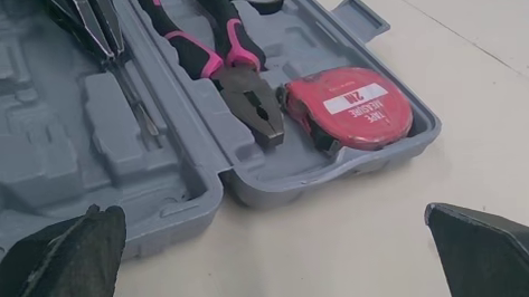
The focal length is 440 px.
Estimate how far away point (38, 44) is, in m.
0.247
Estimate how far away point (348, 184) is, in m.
0.230
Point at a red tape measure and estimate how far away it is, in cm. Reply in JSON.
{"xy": [351, 107], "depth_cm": 23.5}
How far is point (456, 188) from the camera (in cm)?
24.1
